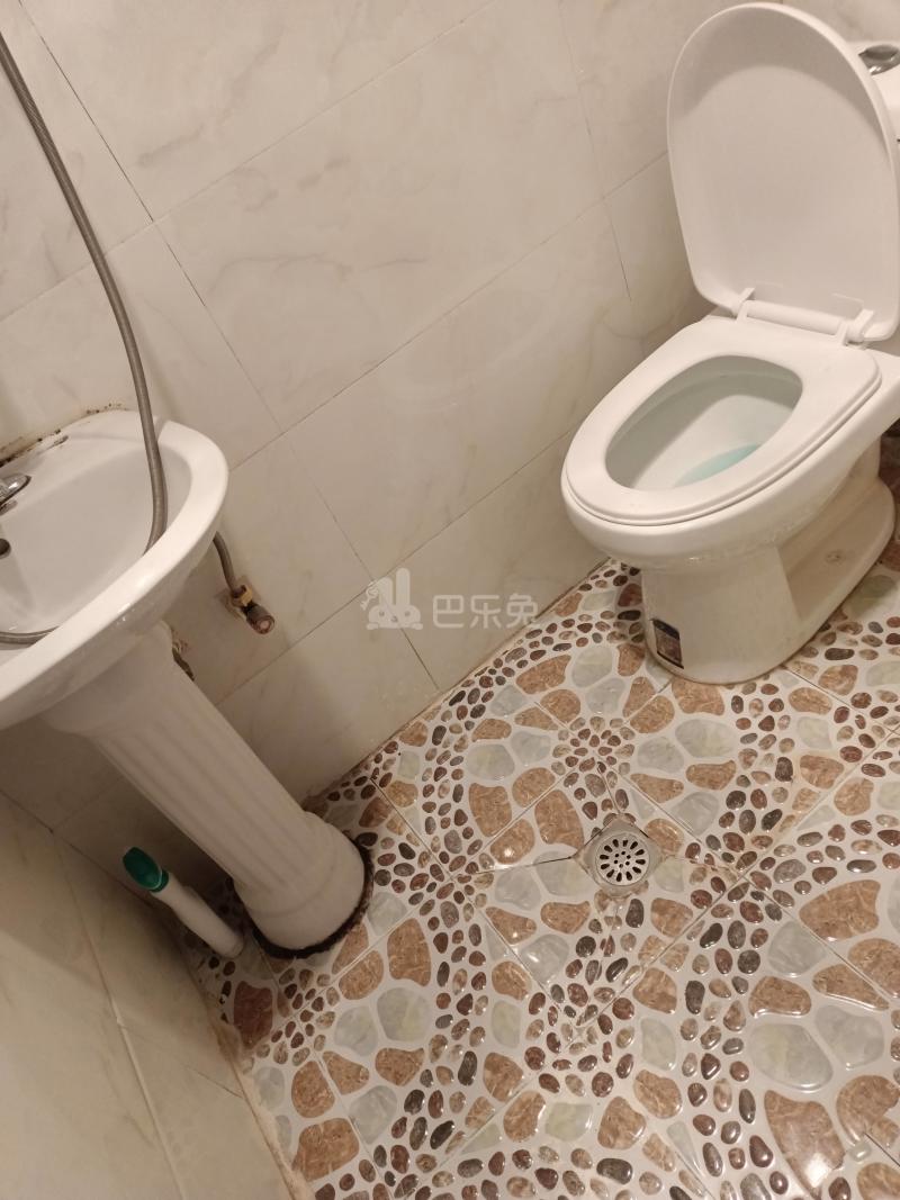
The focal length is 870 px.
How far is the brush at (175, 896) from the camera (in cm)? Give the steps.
Edges: (124, 853), (240, 952)
True span parallel to the image plane ≈ 23.0 cm
Span in pixels = √((240 − 124)² + (952 − 853)²) = 153 px
Distance = focal length × true span ÷ span in pixels = 870 × 23.0 ÷ 153 = 130.8 cm
